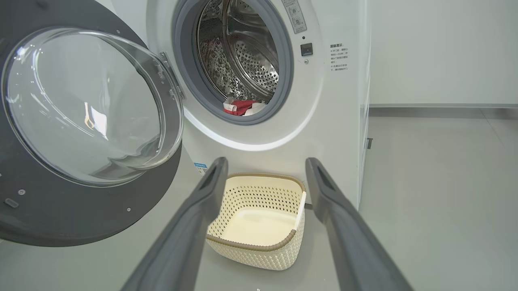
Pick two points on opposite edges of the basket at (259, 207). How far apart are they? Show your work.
True span ≈ 21.4 cm
Endpoints: (248, 264), (267, 174)
Apparent span = √((267 - 248)² + (264 - 174)²) = 92 px
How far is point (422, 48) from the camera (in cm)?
65.0
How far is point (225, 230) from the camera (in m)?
0.558
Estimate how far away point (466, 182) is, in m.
0.485
